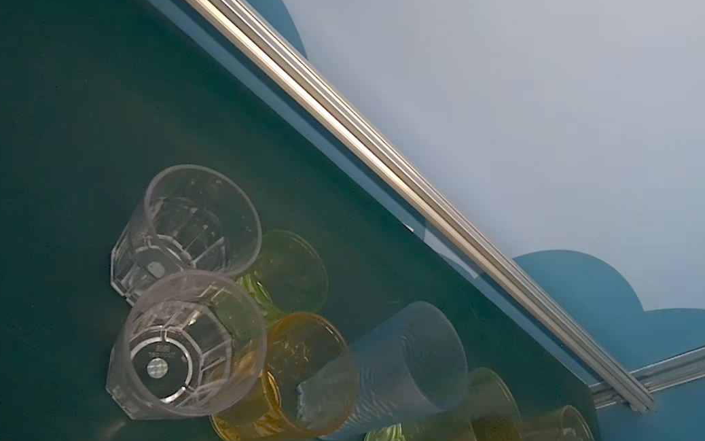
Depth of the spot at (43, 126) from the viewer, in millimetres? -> roughly 386 mm
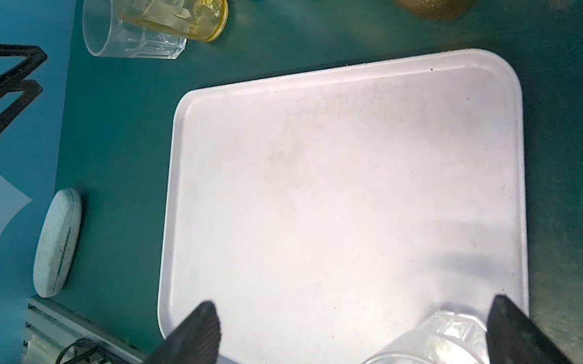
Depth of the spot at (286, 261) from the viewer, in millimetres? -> roughly 330 mm
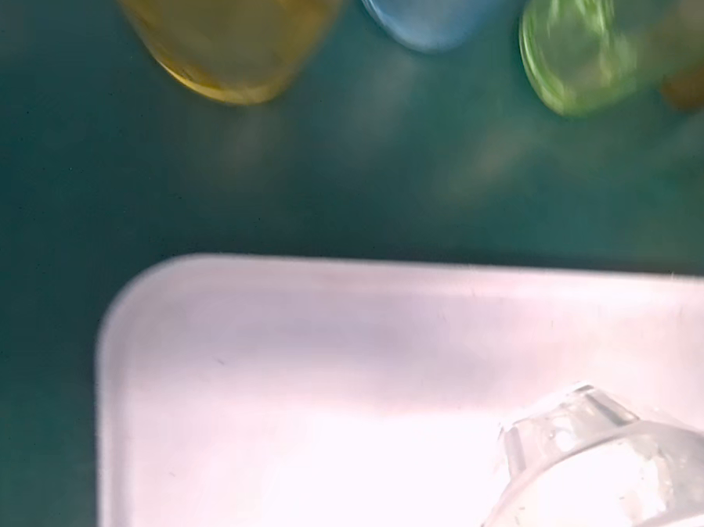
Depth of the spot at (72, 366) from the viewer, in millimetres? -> roughly 197 mm
